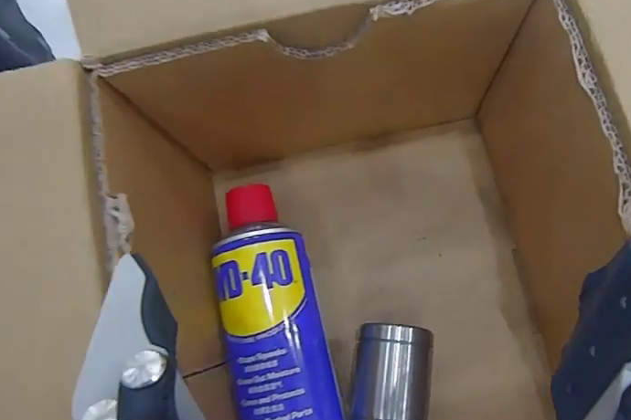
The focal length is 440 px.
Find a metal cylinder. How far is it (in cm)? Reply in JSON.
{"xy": [394, 391], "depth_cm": 27.1}
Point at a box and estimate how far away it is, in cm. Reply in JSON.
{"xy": [355, 69], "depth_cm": 25.1}
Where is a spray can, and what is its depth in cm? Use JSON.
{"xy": [280, 351], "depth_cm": 26.2}
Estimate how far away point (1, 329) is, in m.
0.169
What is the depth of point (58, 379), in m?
0.167
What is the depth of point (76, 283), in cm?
17.5
